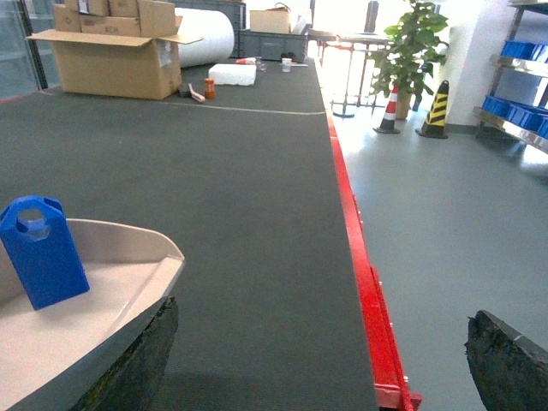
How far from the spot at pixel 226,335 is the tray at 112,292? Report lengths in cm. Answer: 16.5
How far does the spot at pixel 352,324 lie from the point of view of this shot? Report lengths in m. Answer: 0.467
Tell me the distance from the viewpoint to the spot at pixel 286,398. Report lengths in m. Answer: 0.372
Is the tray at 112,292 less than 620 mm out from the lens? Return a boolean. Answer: true
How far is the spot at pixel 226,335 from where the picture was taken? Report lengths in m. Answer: 0.438
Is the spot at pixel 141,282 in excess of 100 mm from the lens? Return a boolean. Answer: true
